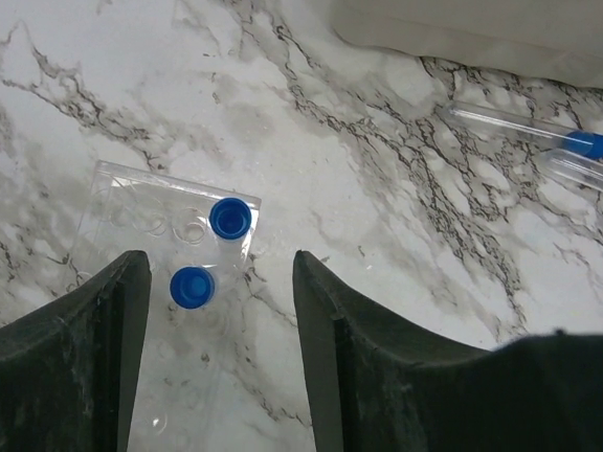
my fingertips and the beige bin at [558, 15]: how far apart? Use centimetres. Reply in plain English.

Measured from the fingertips, the beige bin is 17 centimeters away.

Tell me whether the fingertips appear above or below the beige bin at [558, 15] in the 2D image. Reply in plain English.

In the 2D image, the fingertips are below the beige bin at [558, 15].

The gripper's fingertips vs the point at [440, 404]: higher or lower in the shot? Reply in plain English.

The gripper's fingertips are higher in the shot.

